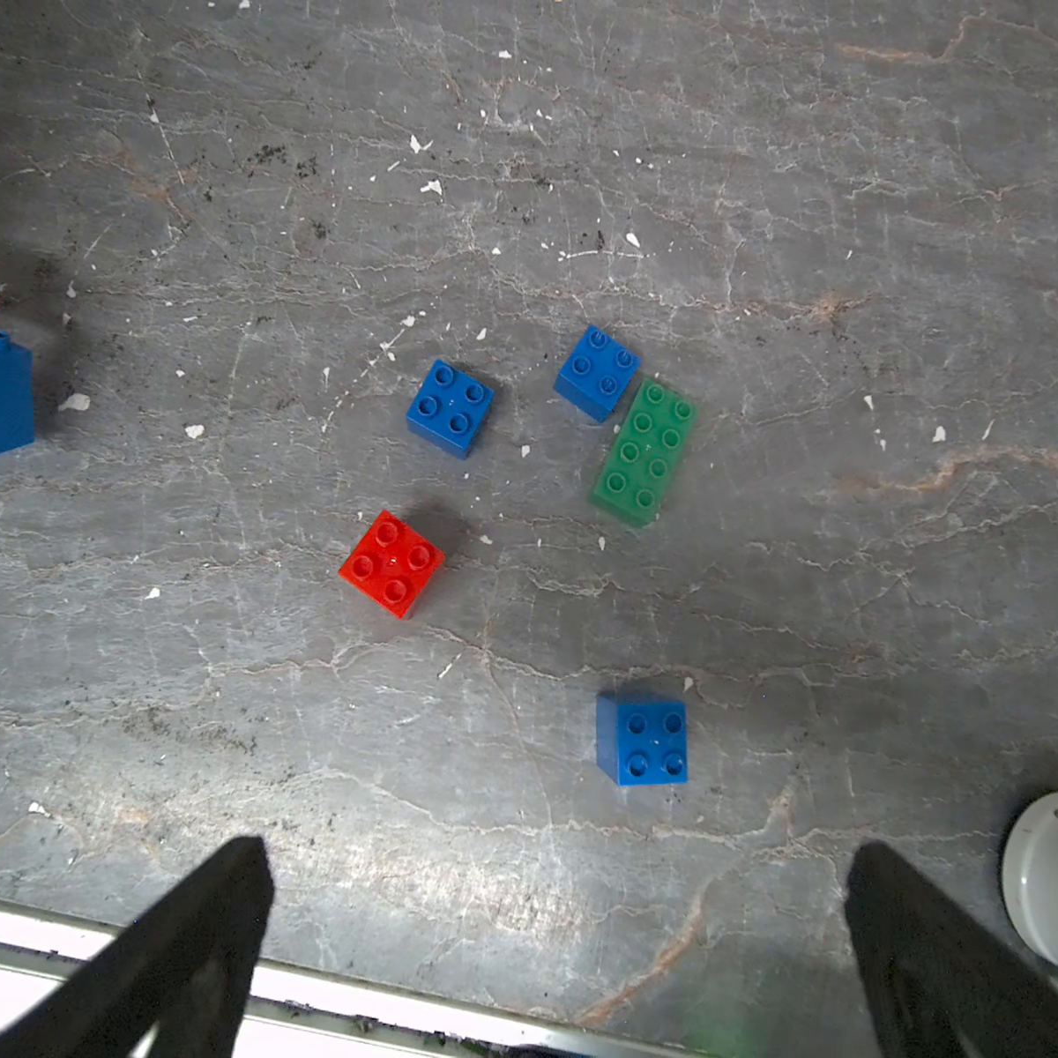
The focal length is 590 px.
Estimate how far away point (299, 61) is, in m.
0.314
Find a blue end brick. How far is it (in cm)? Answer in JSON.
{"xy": [641, 725], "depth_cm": 25.6}
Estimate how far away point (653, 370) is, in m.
0.324
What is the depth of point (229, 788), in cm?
26.0
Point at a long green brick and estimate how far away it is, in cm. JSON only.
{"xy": [636, 475], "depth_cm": 29.4}
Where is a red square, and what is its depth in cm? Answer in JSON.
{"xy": [395, 560], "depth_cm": 25.0}
